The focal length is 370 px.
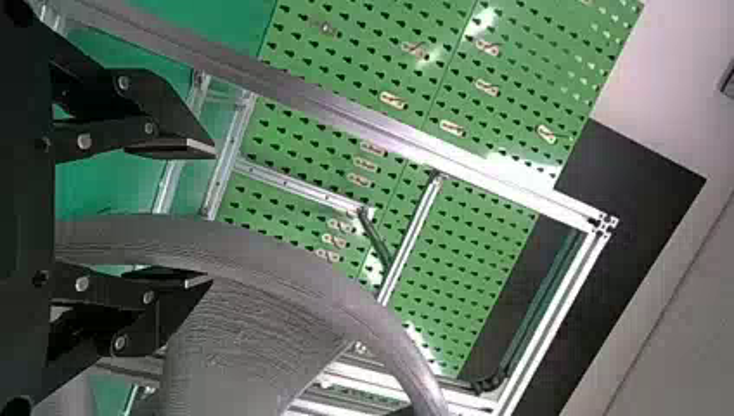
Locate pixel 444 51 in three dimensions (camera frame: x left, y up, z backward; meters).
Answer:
(-0.224, 0.458, -1.068)

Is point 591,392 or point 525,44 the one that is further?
point 591,392

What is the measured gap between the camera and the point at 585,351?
4.957 ft

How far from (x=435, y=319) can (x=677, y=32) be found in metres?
1.305

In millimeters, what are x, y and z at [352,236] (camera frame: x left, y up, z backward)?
(43, -80, -1159)

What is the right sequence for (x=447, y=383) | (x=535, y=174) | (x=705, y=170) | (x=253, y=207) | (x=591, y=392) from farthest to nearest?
1. (x=591, y=392)
2. (x=705, y=170)
3. (x=535, y=174)
4. (x=253, y=207)
5. (x=447, y=383)

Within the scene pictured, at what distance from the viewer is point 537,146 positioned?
1185 mm

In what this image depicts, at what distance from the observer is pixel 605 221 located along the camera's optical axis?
30.9cm

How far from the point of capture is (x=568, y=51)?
1125 millimetres

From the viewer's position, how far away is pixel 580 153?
1.274m

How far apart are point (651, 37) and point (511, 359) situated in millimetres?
1464

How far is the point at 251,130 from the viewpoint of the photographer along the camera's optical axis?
103.8 centimetres

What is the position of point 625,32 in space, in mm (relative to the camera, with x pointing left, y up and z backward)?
(-800, 550, -1139)

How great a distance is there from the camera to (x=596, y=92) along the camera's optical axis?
46.11 inches

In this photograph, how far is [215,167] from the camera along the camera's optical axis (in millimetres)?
1007

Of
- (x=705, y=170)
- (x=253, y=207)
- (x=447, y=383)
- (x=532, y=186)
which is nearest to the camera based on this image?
(x=532, y=186)

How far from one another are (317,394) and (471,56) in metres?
1.033

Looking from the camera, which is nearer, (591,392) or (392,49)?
(392,49)

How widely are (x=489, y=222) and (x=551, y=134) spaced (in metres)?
0.340

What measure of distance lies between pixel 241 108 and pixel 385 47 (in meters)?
0.429

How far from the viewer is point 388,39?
103.7 centimetres

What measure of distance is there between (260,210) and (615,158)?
1218 mm

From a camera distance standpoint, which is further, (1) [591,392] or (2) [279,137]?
(1) [591,392]
